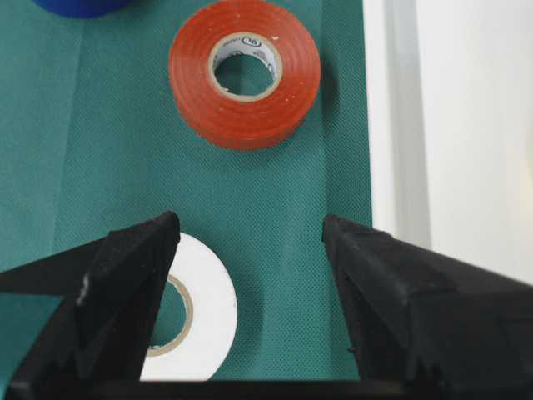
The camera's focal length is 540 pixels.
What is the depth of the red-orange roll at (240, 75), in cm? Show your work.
True size ≈ 7.2 cm
Opposite edges: (170, 75), (320, 75)
Apparent size = 320 − 170 = 150 px
Depth = focal length × true size / apparent size = 540 × 7.2 / 150 = 25.9 cm
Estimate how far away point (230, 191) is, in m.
0.268
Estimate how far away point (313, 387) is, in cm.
8.2
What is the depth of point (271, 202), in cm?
26.8
